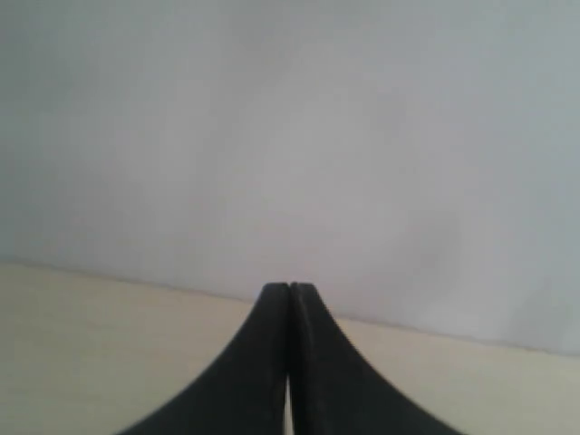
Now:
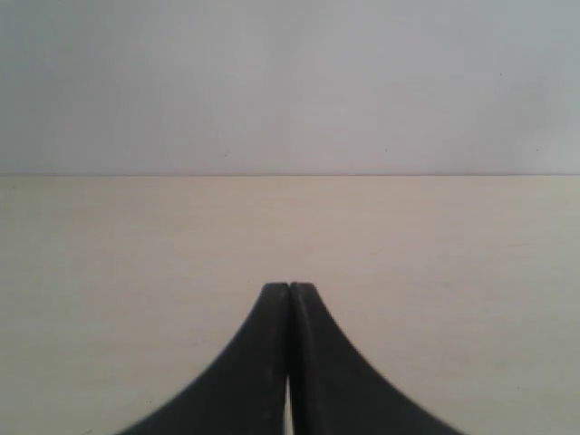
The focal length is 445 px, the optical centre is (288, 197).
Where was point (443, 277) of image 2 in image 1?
out of view
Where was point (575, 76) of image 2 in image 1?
[458, 256]
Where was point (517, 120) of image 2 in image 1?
[406, 283]
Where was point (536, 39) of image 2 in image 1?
[430, 220]
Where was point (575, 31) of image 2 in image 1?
[463, 220]
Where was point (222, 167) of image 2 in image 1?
[118, 275]
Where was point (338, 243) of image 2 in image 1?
hidden
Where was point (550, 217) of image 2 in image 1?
[419, 388]
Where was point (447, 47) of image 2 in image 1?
[355, 210]
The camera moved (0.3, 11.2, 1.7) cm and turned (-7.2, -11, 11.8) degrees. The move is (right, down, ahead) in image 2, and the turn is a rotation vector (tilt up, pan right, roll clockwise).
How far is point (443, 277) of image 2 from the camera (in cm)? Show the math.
Same point in image 1: out of view, so can't triangulate
Depth ≈ 48.7 cm
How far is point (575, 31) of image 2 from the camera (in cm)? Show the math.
Same point in image 1: (463, 220)
Lens distortion: small
Without the rotation = (463, 220) rotated by (7.2, 11, -11.8) degrees = (567, 114)
Shift in y = 114 - 31 = 83 px
Pixels from centre = 114 - 197 = -83 px
Depth = (focal length · move down - pixels from centre · move ahead) / shift = (445 · 11.2 - (-83) · 1.7) / 83 = (4984 - (-141.1)) / 83 = 5125.1 / 83 = 61.7 cm
